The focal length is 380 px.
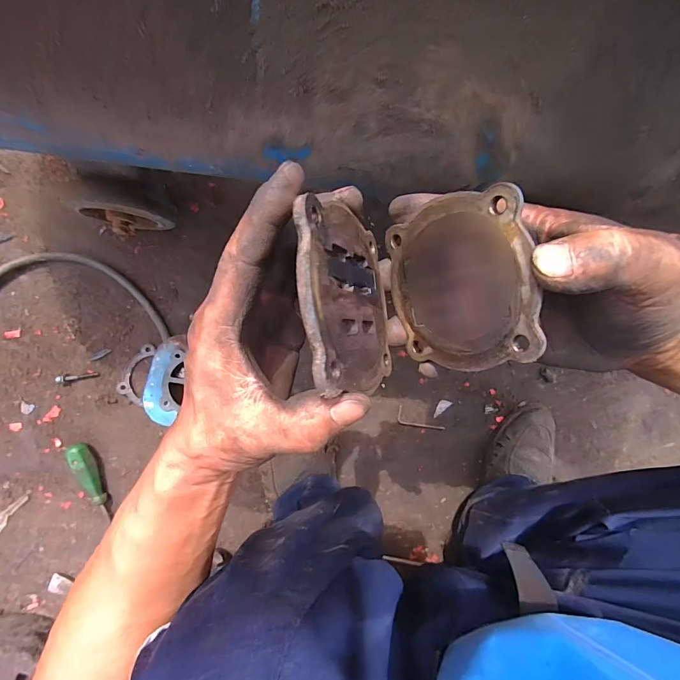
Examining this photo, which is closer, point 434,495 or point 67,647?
point 67,647

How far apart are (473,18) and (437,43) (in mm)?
18

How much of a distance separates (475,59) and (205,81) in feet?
0.478

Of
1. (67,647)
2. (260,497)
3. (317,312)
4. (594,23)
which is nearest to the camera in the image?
(317,312)

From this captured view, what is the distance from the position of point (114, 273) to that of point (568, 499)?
605 millimetres

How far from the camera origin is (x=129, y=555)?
0.733ft

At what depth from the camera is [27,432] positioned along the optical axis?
512 mm

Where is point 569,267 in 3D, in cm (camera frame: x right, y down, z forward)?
(9.2, -2.9, 15.0)

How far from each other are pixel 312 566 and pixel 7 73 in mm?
326

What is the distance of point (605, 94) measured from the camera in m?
0.218

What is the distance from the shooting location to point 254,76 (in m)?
0.203

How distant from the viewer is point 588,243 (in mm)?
148

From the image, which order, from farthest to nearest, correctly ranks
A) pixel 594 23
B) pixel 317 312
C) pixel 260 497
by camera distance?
pixel 260 497 → pixel 594 23 → pixel 317 312

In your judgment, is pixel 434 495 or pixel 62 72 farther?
pixel 434 495

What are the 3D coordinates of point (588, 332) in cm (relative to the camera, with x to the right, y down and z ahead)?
(13.3, -0.4, 20.2)

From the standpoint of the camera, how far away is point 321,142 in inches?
9.55

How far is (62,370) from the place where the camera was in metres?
0.511

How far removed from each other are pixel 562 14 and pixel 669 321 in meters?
0.158

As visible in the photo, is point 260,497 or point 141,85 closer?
point 141,85

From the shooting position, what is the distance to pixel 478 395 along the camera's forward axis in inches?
23.48

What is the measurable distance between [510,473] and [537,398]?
0.138m

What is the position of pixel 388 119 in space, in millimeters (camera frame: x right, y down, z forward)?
(29, -132, 224)

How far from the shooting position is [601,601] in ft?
0.898
